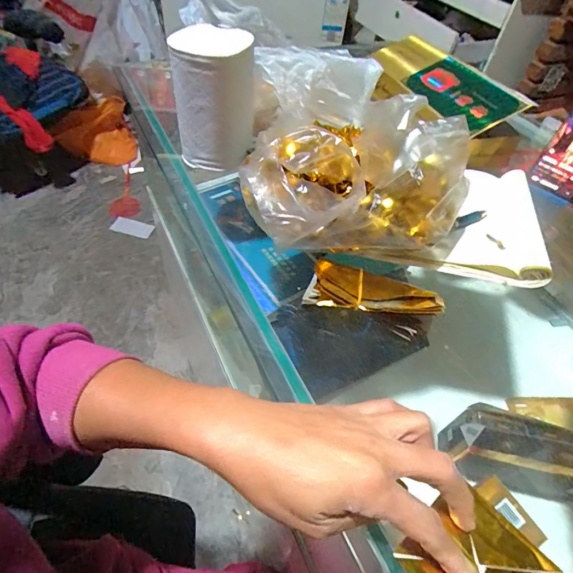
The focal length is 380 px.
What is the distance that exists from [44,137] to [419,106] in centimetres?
157.1

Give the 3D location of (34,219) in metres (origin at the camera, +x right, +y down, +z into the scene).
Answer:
(-0.976, -0.260, 1.470)

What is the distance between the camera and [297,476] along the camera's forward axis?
0.204m

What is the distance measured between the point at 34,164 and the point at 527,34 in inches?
75.80

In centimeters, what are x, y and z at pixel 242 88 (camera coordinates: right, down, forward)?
(-4.9, -21.9, 41.9)

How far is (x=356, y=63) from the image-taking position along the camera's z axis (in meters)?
0.445

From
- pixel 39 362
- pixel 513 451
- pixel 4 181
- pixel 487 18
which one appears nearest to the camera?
pixel 39 362

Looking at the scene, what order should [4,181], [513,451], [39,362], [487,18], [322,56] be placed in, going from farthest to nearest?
[4,181], [487,18], [322,56], [513,451], [39,362]

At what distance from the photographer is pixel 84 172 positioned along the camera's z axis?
1.690m

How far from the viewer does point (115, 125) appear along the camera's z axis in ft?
5.798

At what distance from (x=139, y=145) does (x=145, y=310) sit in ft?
3.014

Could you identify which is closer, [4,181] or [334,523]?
[334,523]

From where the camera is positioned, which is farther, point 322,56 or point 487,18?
point 487,18

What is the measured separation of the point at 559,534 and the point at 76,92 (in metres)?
1.762

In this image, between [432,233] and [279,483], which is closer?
[279,483]

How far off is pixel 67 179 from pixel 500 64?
181.3 centimetres

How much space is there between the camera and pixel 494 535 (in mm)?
233

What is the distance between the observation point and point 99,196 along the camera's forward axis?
1557mm

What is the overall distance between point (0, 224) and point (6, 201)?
13.3 centimetres

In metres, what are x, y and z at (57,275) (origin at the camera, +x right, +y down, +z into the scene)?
(-0.793, -0.037, 1.314)

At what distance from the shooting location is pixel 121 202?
1566 millimetres

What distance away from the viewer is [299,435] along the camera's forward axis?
0.219 m

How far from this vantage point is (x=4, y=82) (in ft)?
4.235
